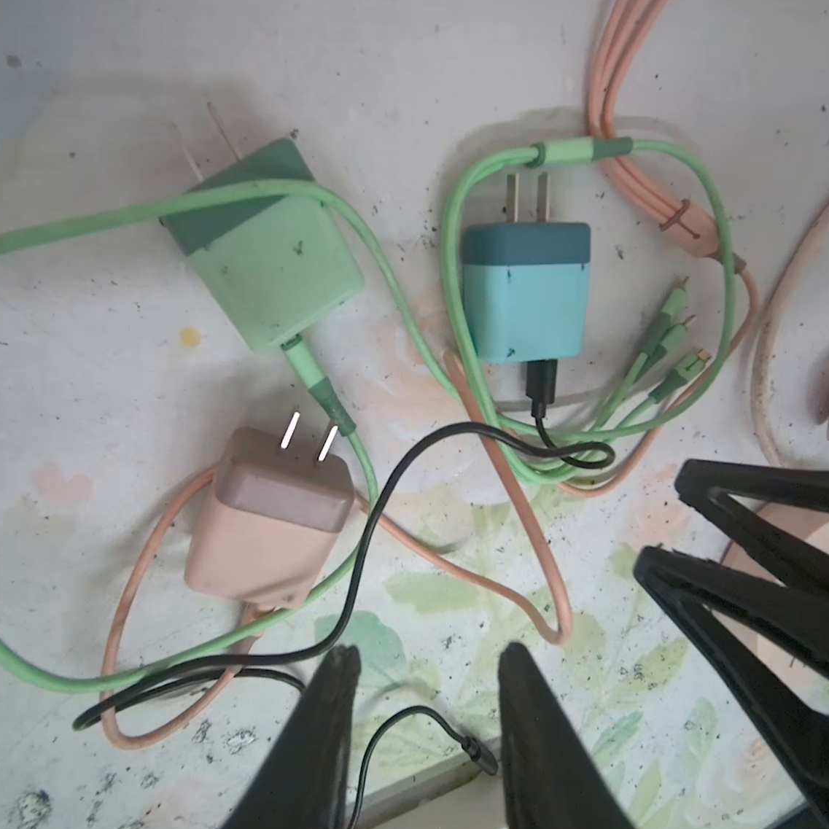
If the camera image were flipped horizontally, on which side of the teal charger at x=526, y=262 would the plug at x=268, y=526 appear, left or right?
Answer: right
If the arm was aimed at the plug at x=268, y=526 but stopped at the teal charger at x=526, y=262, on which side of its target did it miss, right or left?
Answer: right
